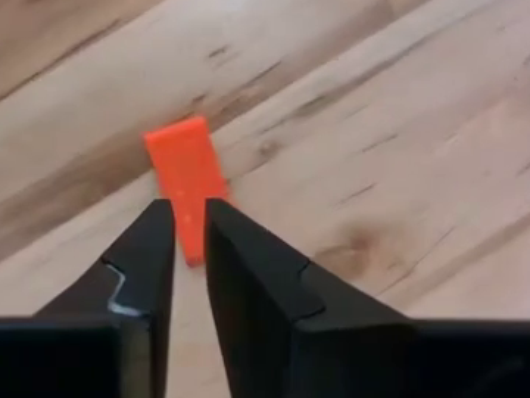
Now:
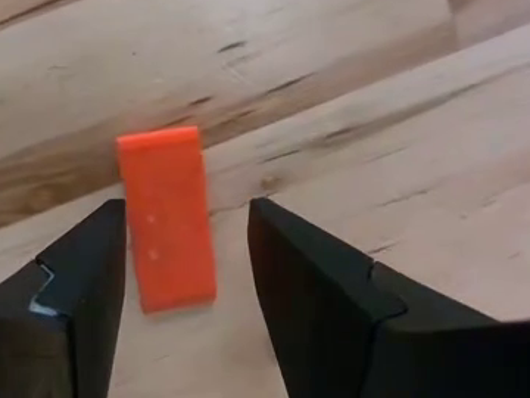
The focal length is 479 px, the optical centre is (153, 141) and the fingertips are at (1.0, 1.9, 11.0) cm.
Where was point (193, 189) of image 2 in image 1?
[208, 166]
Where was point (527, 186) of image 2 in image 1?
[481, 116]
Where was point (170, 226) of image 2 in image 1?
[196, 196]
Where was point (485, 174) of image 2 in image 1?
[442, 113]
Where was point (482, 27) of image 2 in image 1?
out of view
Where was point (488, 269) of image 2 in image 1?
[461, 191]
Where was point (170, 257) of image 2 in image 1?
[199, 219]
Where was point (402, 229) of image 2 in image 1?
[381, 170]
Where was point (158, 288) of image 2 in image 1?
[195, 245]
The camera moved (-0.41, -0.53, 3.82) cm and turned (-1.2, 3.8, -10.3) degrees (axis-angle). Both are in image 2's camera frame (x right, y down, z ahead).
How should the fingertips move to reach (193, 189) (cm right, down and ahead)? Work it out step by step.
Match in image 1: (208, 166)
Lens distortion: small
Corrected for the turn = (208, 166) rotated by (1.2, -3.8, 10.3) degrees = (172, 162)
Disparity in y = 162 − 189 = -27 px
Pixels from centre = 162 − 141 = 21 px
Depth = (focal length × move down − pixels from centre × move ahead) / disparity = (479 × (-0.53) − 21 × 3.82) / (-27) = (-253.87 − 80.22) / (-27) = -334.09 / (-27) = 12.4 cm
Right of the camera = (x − centre x) × depth / focal length = (193 − 153) × 12.4 / 479 = 1.0 cm
Down from the camera = (y − centre y) × depth / focal length = (189 − 141) × 12.4 / 479 = 1.2 cm
Offset = (right, down, depth) − fingertips = (1.0, 1.2, 12.4) − (1.0, 1.9, 11.0) = (0.0, -0.7, 1.4) cm
Between the fingers? no
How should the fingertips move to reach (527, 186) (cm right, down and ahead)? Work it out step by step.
Match in image 1: (481, 116)
Lens distortion: small
Corrected for the turn = (481, 116) rotated by (1.2, -3.8, 10.3) degrees = (437, 161)
Disparity in x = 437 − 527 = -90 px
Pixels from centre = 437 − 153 = 284 px
Depth = (focal length × move right − pixels from centre × move ahead) / disparity = (479 × (-0.41) − 284 × 3.82) / (-90) = (-196.39 − 1084.88) / (-90) = -1281.27 / (-90) = 14.2 cm
Right of the camera ≈ 11.3 cm
Down from the camera ≈ 1.4 cm
Offset = (right, down, depth) − fingertips = (11.3, 1.4, 14.2) − (1.0, 1.9, 11.0) = (10.3, -0.5, 3.2) cm
Between the fingers? no
